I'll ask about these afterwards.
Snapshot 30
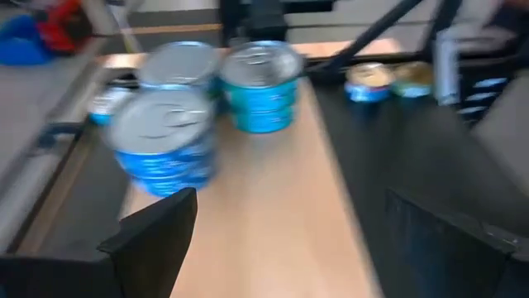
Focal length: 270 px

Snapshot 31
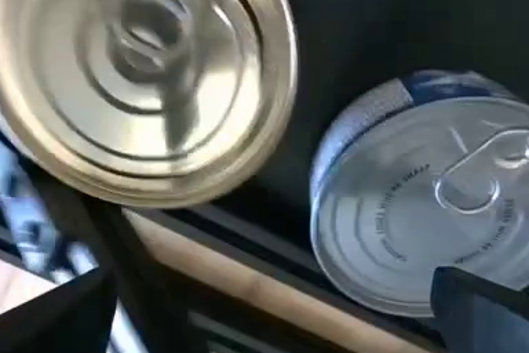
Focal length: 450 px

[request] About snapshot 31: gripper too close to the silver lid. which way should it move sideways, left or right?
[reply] right
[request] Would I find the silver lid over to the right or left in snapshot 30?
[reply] left
